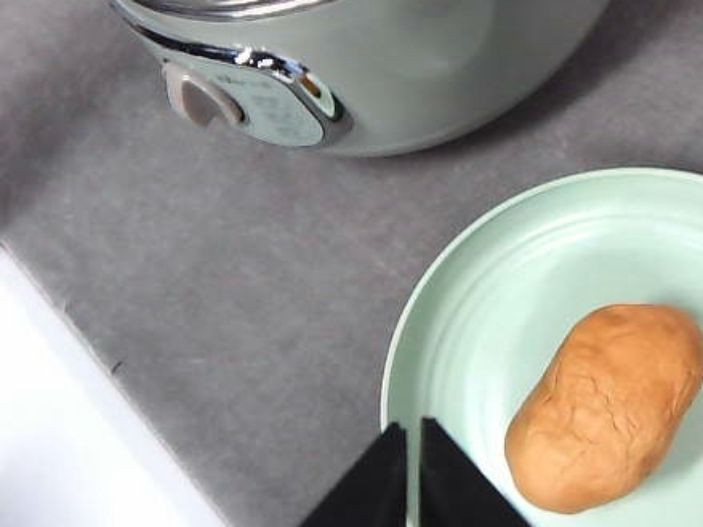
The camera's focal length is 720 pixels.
[request] Which image direction, right or left, takes a centred tool toward the potato?
[reply] right
[request] Is it false that the potato sits left of the photo's centre?
[reply] yes
